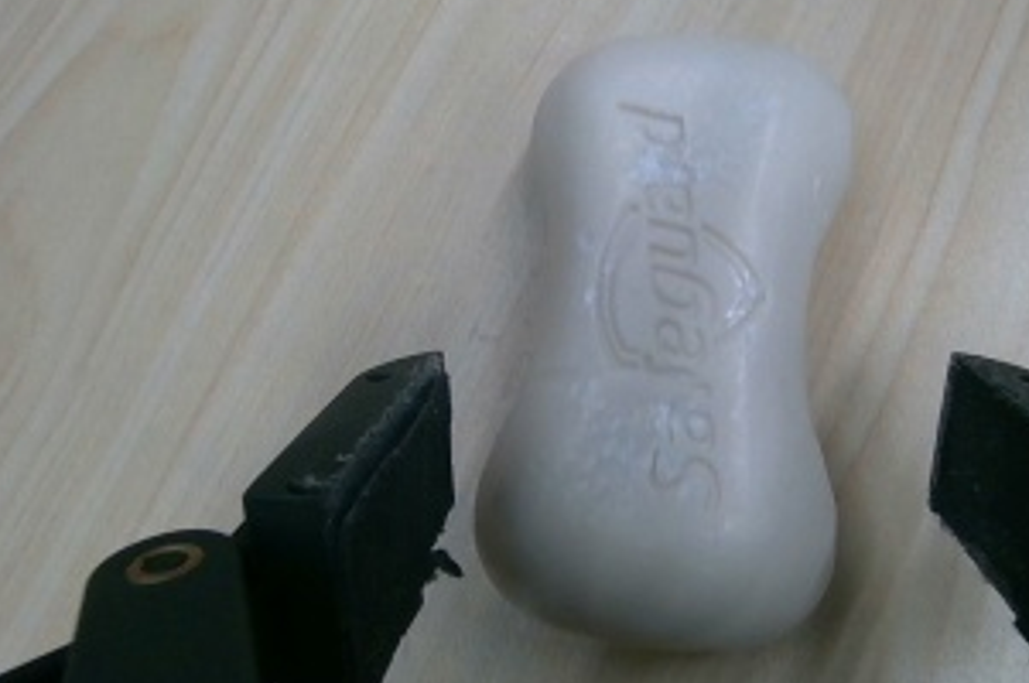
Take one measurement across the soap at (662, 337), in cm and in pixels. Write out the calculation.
Physical size ≈ 8.8 cm
Edge pixels: (649, 646), (675, 39)
Size in the image = √((675 - 649)² + (646 - 39)²) = 608 px
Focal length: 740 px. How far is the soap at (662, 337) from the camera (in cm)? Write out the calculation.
Depth = focal length · physical size / size in the image = 740 · 8.8 / 608 = 10.7 cm
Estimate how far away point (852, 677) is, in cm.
11.7
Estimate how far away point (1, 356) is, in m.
0.144
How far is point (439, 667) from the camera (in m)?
0.124
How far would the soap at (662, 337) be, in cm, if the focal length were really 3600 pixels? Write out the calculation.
Depth = focal length · physical size / size in the image = 3600 · 8.8 / 608 = 52.1 cm
